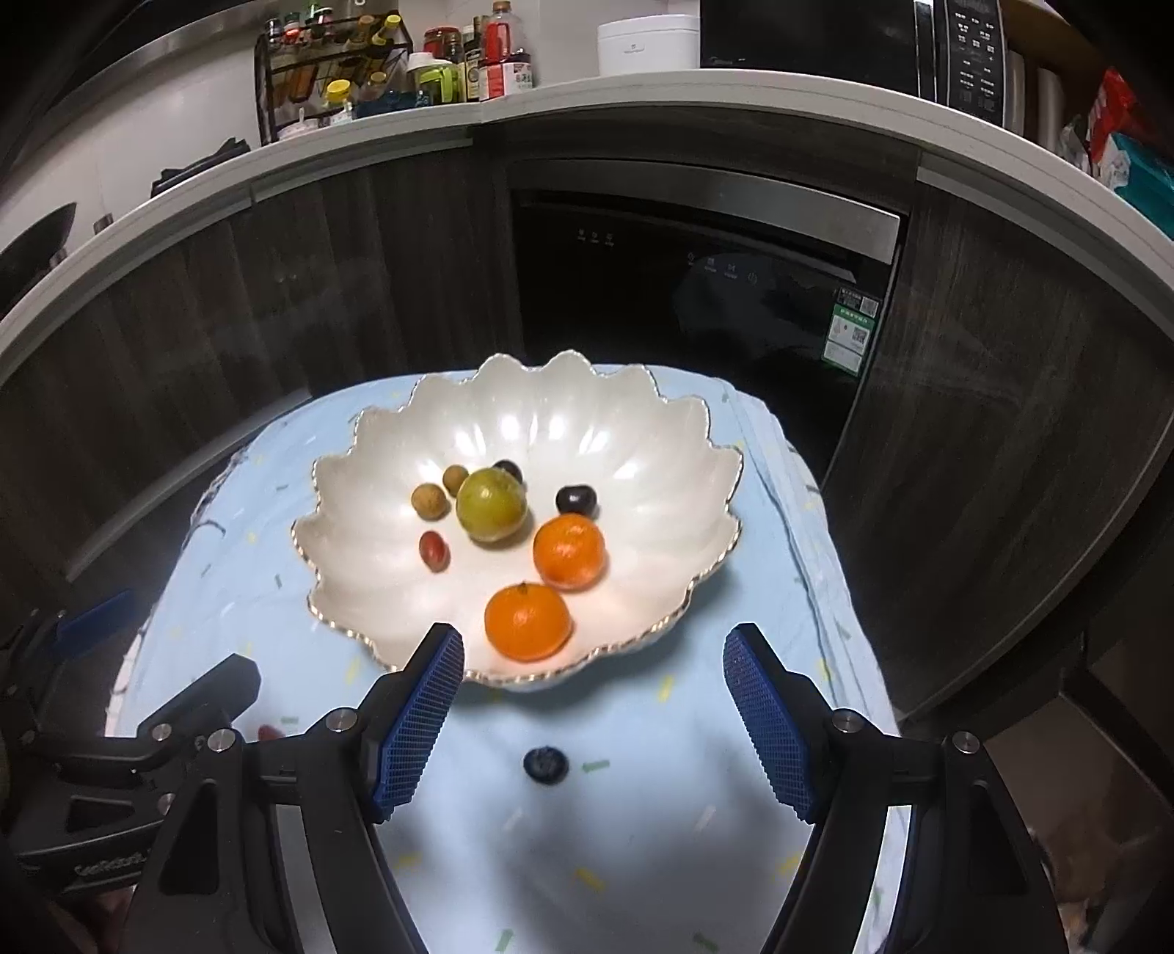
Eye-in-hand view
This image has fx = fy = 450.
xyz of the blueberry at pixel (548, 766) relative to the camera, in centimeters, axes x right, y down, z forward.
(-2.2, 12.8, 19.7)
